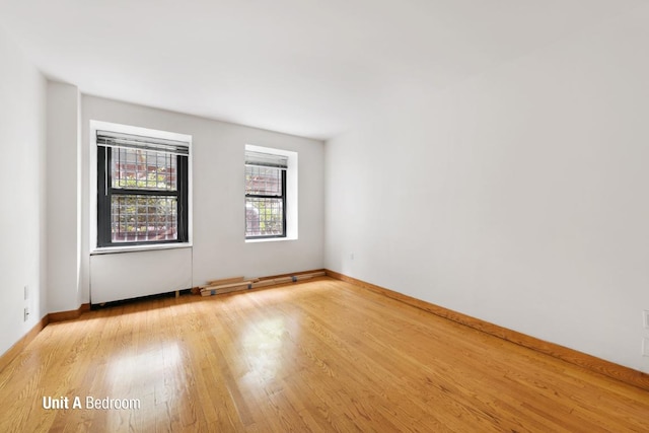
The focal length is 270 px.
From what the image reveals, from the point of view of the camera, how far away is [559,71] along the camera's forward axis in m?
2.13

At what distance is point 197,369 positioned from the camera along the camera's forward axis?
192 centimetres

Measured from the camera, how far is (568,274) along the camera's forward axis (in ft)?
6.88

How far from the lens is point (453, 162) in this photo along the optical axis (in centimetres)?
288

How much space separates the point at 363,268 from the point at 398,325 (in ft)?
4.49

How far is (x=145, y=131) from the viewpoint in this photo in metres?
3.42

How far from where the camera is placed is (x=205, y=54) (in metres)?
2.28

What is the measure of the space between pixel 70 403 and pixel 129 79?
271cm

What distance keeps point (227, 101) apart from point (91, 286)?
8.58 feet

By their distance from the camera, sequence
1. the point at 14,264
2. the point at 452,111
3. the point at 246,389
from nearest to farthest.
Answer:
the point at 246,389, the point at 14,264, the point at 452,111

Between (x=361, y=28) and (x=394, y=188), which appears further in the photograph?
(x=394, y=188)

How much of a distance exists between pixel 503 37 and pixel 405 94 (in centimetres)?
110

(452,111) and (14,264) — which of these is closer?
(14,264)

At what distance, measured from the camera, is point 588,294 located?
2.00m

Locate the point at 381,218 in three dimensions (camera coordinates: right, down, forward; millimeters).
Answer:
(792, 28, 3746)

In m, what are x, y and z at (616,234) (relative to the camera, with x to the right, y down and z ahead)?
(2.03, 0.13, 1.88)

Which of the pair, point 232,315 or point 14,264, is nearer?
point 14,264

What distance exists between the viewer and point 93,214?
321 centimetres

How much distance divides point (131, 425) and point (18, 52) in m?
2.90

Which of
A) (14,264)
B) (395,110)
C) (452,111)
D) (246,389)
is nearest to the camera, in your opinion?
(246,389)

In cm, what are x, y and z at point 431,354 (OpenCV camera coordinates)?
(85, 110, 216)

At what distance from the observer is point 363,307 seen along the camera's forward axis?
3.21m

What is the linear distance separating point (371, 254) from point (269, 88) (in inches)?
98.8
